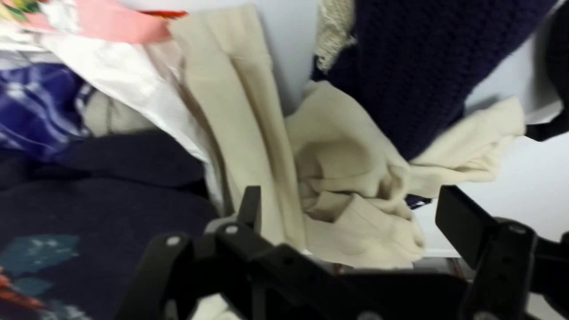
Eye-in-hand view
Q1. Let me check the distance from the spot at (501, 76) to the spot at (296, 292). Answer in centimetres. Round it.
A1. ~42 cm

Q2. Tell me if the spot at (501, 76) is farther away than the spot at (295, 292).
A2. yes

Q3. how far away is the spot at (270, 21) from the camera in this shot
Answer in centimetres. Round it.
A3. ~35 cm

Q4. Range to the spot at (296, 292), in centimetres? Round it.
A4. ~8 cm

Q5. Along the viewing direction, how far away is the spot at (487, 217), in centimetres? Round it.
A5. ~13 cm

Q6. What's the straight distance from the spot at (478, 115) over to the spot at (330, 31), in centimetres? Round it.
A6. ~20 cm

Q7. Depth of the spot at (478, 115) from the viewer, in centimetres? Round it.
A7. ~38 cm

